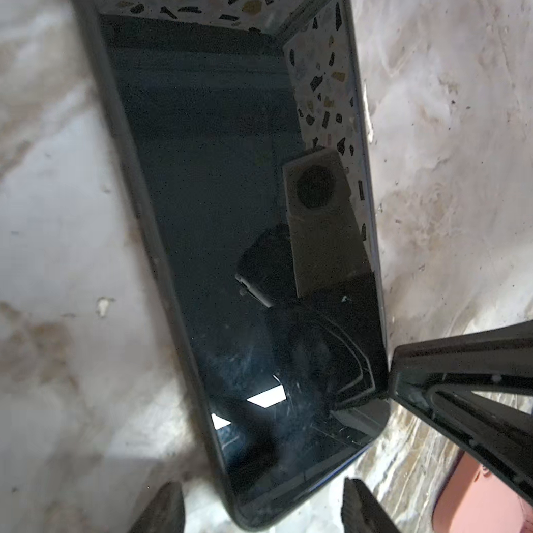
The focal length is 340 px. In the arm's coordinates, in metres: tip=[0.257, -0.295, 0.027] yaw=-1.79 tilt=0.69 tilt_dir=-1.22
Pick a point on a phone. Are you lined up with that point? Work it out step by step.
Phone: pixel (229, 79)
Going straight down, the gripper lands at: (233, 479)
Offset right in the image ≈ -0.001 m
Offset up in the image ≈ 0.108 m
Image right, in the arm's axes = (cos(yaw), sin(yaw)) = (cos(-1.79), sin(-1.79)) = (-0.217, -0.976)
Image up, in the arm's axes = (-sin(yaw), cos(yaw)) = (0.976, -0.217)
Move = offset right × image right + offset up × image up = -0.001 × (-0.217, -0.976) + 0.108 × (0.976, -0.217) = (0.106, -0.022) m
Goal = tip + move = (0.257, -0.295) + (0.106, -0.022) = (0.363, -0.317) m
Distance to move = √(0.106² + (-0.022)²) = 0.108 m
Lined up (within 0.02 m)? 0.108 ≥ 0.02, so no
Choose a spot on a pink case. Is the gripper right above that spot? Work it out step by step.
Pink case: pixel (483, 522)
Going straight down, the gripper lands at: (233, 479)
Offset right in the image ≈ 0.177 m
Offset up in the image ≈ -0.087 m
Image right, in the arm's axes = (cos(yaw), sin(yaw)) = (cos(-1.79), sin(-1.79)) = (-0.217, -0.976)
Image up, in the arm's axes = (-sin(yaw), cos(yaw)) = (0.976, -0.217)
Move = offset right × image right + offset up × image up = 0.177 × (-0.217, -0.976) + (-0.087) × (0.976, -0.217) = (-0.123, -0.154) m
Goal = tip + move = (0.257, -0.295) + (-0.123, -0.154) = (0.134, -0.449) m
Distance to move = √((-0.123)² + (-0.154)²) = 0.197 m
Lined up (within 0.02 m)? 0.197 ≥ 0.02, so no
